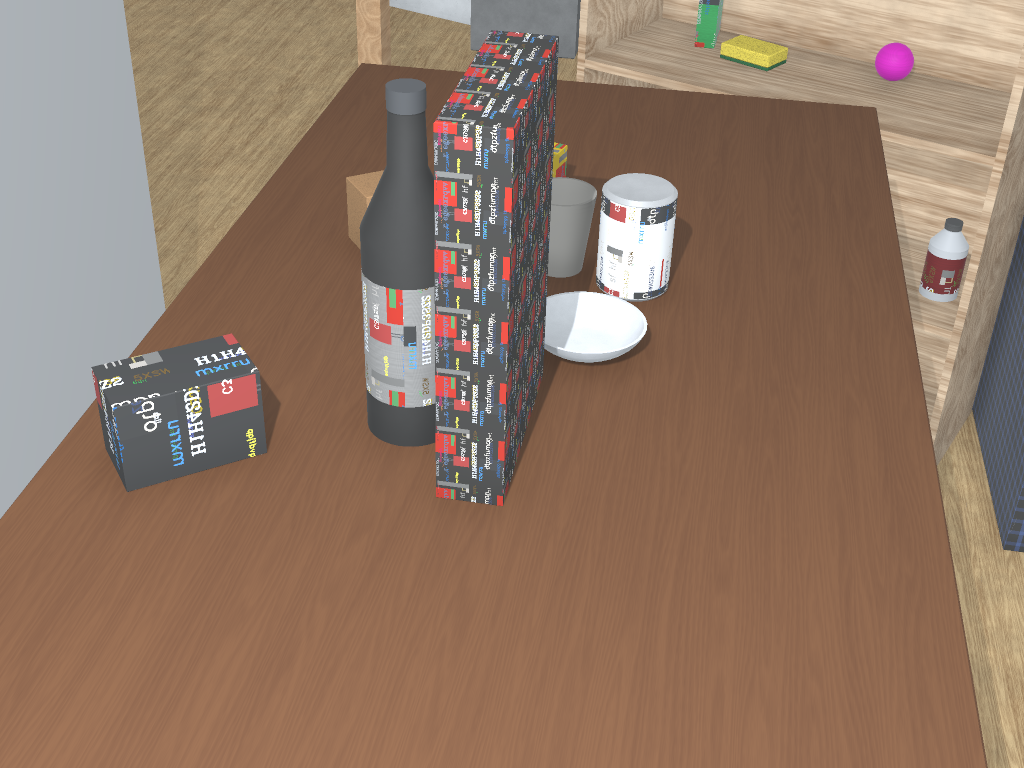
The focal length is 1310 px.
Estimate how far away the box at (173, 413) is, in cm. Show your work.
Real size ≈ 12.6 cm
Edge pixels: (103, 430), (261, 393)
Apparent size = sqrt((261 - 103)^2 + (430 - 393)^2) = 162 px
Distance from the camera = focal length * real size / apparent size = 1310 * 12.6 / 162 = 101.9 cm
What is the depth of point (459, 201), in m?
0.894
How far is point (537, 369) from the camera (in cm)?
114.6
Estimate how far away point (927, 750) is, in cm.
83.5
